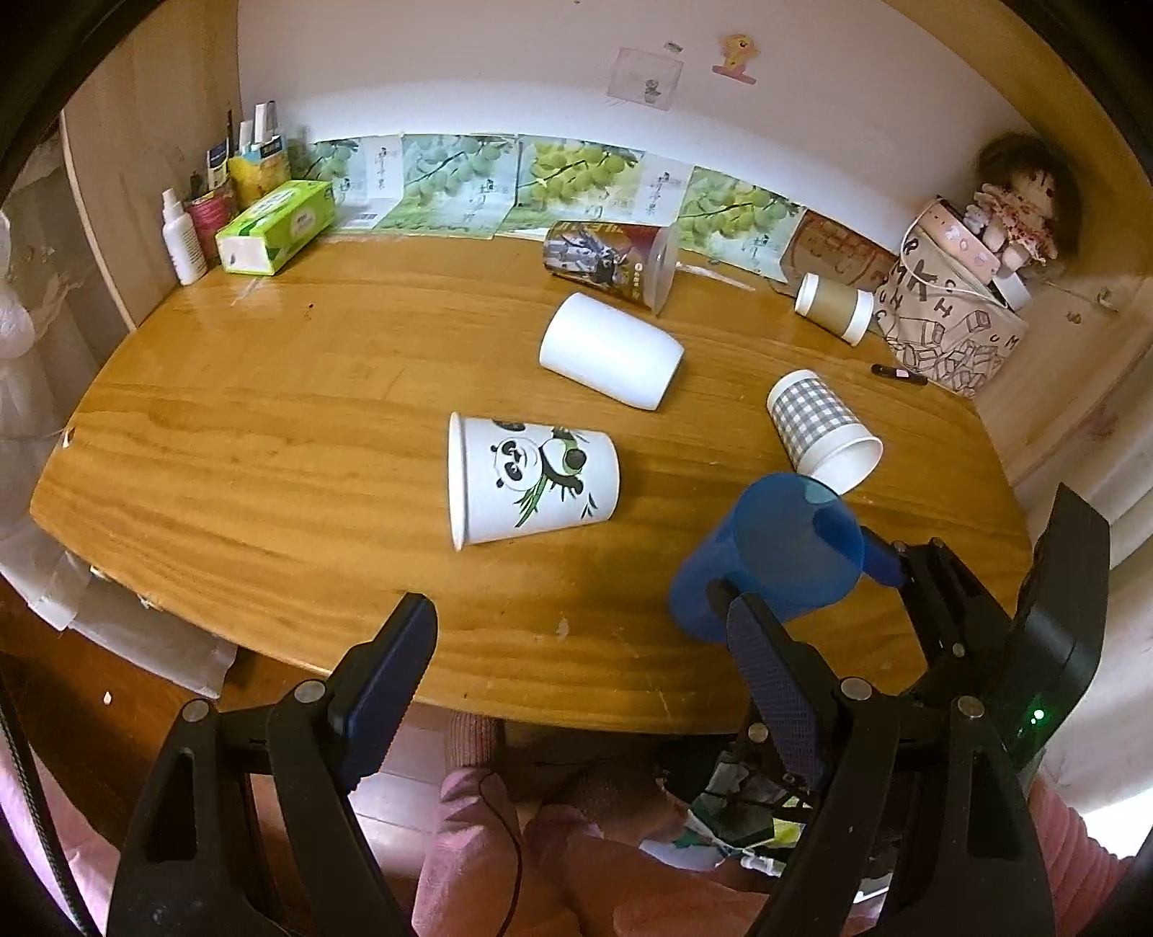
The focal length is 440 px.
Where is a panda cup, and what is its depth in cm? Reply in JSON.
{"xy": [533, 486], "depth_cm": 21.1}
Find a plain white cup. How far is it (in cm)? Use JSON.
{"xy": [613, 350], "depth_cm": 28.4}
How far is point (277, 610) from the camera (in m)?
0.205
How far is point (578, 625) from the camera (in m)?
0.234
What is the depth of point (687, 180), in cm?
43.2
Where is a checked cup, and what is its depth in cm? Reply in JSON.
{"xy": [822, 428], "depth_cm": 28.4}
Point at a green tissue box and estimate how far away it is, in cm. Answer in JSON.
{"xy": [277, 227], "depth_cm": 32.4}
